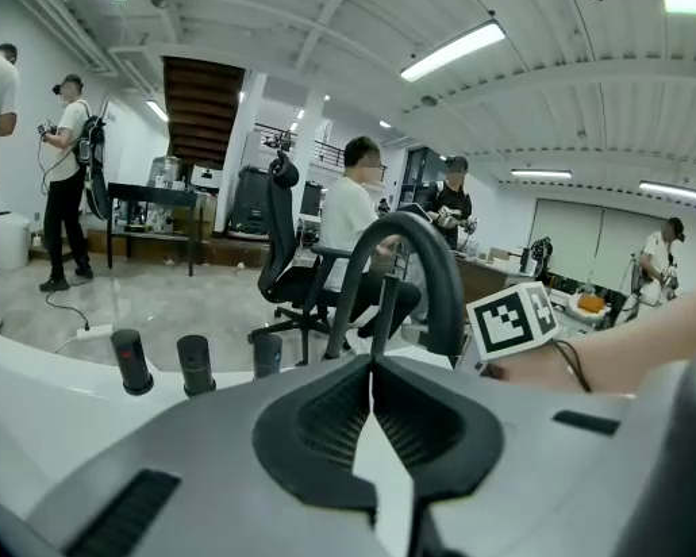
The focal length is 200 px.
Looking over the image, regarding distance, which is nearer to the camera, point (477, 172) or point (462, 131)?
point (462, 131)

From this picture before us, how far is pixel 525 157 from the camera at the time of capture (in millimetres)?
2657

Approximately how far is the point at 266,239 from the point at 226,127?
7.495 feet

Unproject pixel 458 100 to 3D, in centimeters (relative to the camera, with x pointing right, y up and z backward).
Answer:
(144.0, 234.8, -187.5)

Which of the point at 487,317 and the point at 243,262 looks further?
the point at 243,262

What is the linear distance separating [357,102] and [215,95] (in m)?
2.341

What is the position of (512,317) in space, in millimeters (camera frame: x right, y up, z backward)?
(156, -41, -161)

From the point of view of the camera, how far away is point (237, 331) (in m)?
1.396

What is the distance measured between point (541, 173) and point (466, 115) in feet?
5.906

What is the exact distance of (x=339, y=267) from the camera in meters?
1.105

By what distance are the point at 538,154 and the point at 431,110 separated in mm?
2200

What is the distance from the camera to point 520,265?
1142mm

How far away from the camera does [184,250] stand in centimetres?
230.2

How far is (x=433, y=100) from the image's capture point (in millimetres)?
1807

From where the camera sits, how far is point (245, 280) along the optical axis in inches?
89.54

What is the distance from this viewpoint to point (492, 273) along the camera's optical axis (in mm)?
1033

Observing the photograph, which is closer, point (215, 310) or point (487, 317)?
point (487, 317)
